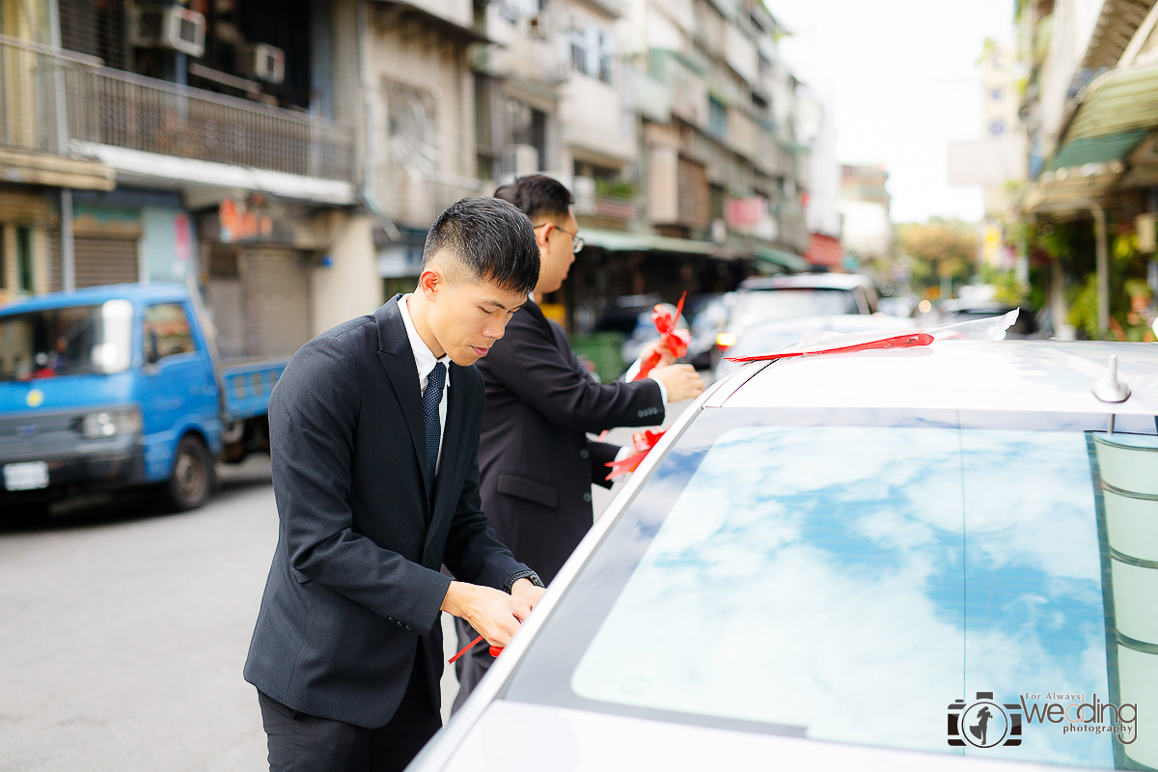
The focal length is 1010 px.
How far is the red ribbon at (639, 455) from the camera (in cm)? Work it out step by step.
Edges: (654, 429), (607, 480)
Physical span ~ 19.8 cm
Apparent span = sqrt((654 - 607)**2 + (480 - 429)**2) = 69 px
Distance from the camera = focal length * physical span / apparent span = 1010 * 19.8 / 69 = 289.8 cm
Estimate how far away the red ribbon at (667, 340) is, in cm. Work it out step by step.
Edges: (685, 292), (635, 379)
Physical span ~ 32.0 cm
Apparent span = sqrt((685 - 635)**2 + (379 - 292)**2) = 100 px
Distance from the camera = focal length * physical span / apparent span = 1010 * 32.0 / 100 = 323.2 cm
